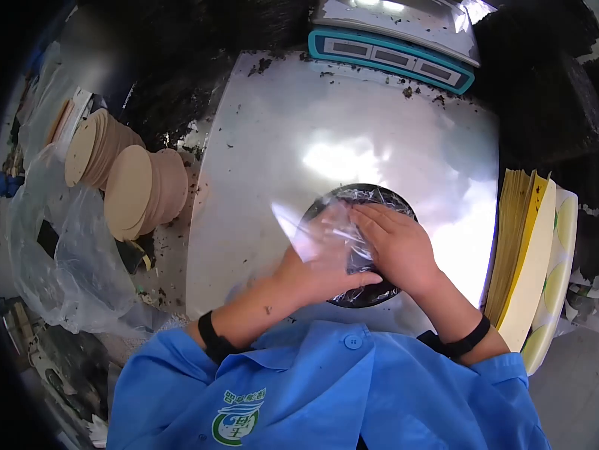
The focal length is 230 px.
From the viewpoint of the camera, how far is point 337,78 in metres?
0.36

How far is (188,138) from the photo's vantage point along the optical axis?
421mm

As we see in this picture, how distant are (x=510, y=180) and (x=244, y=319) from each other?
20.55 inches

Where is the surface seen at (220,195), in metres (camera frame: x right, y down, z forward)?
(-0.142, -0.051, 0.394)

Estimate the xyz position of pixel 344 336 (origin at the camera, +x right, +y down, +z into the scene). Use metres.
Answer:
(0.050, 0.133, 0.248)

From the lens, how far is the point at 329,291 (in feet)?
0.89

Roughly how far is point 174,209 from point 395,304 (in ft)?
1.61

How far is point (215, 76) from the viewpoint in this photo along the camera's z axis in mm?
406

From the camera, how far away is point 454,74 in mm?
295

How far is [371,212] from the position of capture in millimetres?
295

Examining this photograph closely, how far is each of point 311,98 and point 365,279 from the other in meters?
0.32

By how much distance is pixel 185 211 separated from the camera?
16.68 inches

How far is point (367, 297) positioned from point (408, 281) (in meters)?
0.07

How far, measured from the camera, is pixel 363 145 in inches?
14.45

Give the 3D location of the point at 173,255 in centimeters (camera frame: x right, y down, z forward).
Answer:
(-26.7, 6.2, 42.7)

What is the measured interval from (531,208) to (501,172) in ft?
0.34

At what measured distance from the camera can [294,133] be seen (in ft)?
1.25
